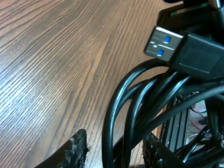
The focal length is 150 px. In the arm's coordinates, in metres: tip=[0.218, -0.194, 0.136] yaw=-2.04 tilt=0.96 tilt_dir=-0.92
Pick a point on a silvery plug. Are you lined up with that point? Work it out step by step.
Silvery plug: pixel (164, 43)
Going straight down, the gripper lands at: (115, 137)
Offset right in the image ≈ 0.009 m
Offset up in the image ≈ 0.051 m
Image right, in the arm's axes = (cos(yaw), sin(yaw)) = (cos(-2.04), sin(-2.04)) = (-0.452, -0.892)
Image up, in the arm's axes = (-sin(yaw), cos(yaw)) = (0.892, -0.452)
Move = offset right · image right + offset up · image up = 0.009 · (-0.452, -0.892) + 0.051 · (0.892, -0.452) = (0.041, -0.031) m
Target = tip + move = (0.218, -0.194) + (0.041, -0.031) = (0.259, -0.225) m
Distance to move = √(0.041² + (-0.031)²) = 0.051 m
Lined up (within 0.02 m)? 0.051 ≥ 0.02, so no
